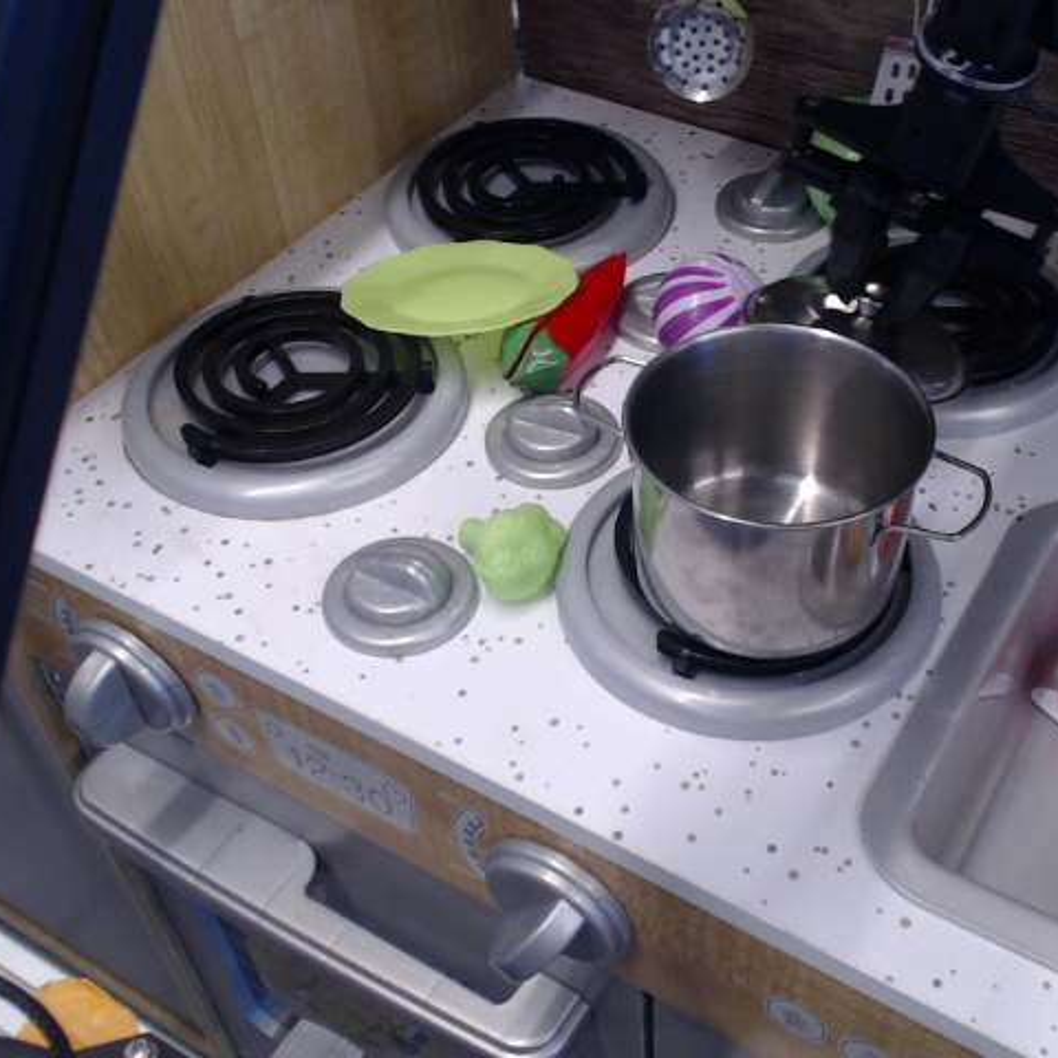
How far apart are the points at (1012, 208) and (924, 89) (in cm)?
5.3
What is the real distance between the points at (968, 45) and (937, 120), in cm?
2.9
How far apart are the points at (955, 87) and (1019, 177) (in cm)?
5.7
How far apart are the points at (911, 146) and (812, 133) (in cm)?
4.2
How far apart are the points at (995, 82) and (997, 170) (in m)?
0.051
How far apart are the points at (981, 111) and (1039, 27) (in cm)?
3.1
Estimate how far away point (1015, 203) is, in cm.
45.7
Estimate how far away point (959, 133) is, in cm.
44.2
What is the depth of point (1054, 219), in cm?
45.6
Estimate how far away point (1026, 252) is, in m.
0.472
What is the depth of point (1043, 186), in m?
0.464
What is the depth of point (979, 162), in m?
0.462
